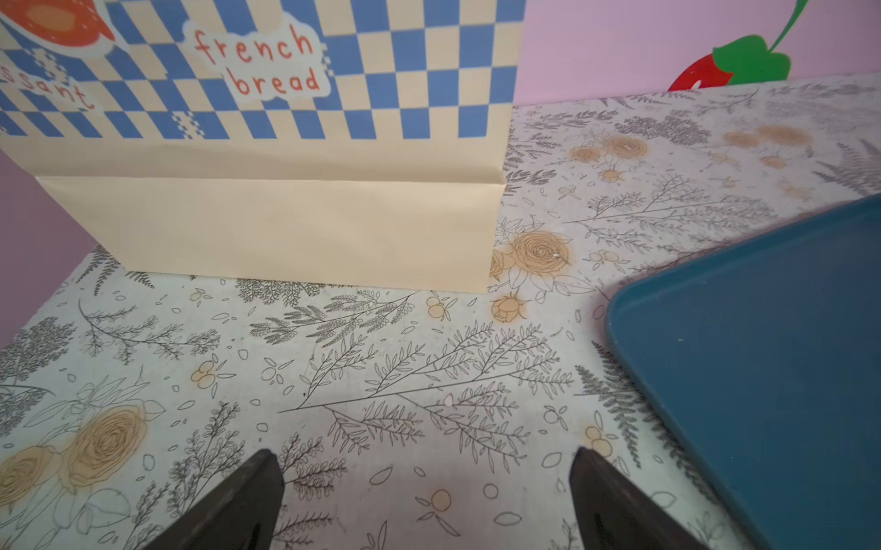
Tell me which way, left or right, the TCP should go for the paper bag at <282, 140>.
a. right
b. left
b
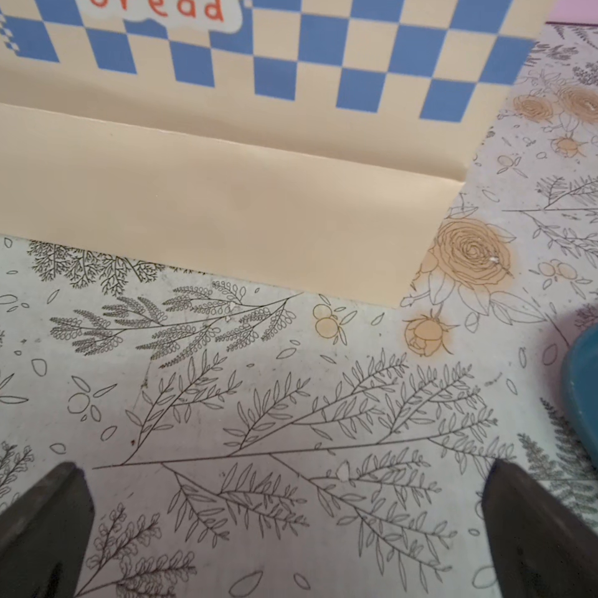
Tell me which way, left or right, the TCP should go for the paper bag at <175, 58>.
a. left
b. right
a
